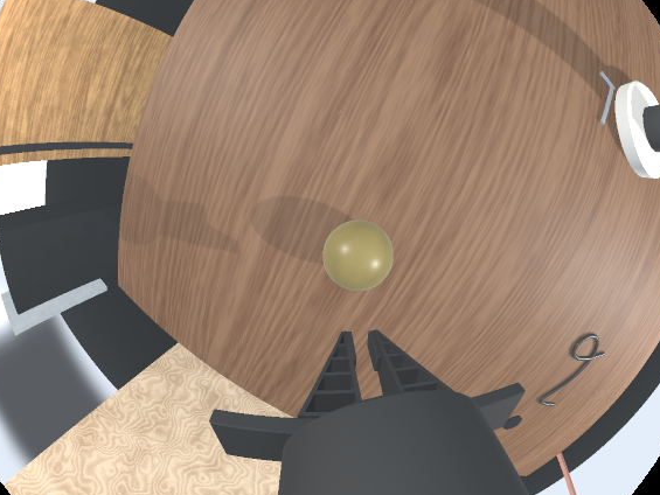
### Which is at less depth: the point at (220, 185) or the ball at (358, 255)?
ball at (358, 255)

### Hey, which is nearer the camera, the coin at (512, 422) or the point at (579, 171)?
point at (579, 171)

### what's the real distance the coin at (512, 422) to the ball at (358, 255)
(Unit: cm) Just the number.
27.7

### Tell me the distance from the viewpoint to the point at (119, 49). (Unit: cm) Just the number.
69.3

### For this image, determine the depth of the point at (289, 276). (Unit: cm) Just the number.
19.0

### Checking: how far is the point at (126, 406) from my camera right now in cm? Just the number.
31.4

### Which would the camera see as farther away: the point at (534, 250) or the point at (180, 278)?
point at (180, 278)

### Please determine how far apart the point at (289, 276) and the point at (220, 185) are. (Unit: cm) Just the number.
9.2

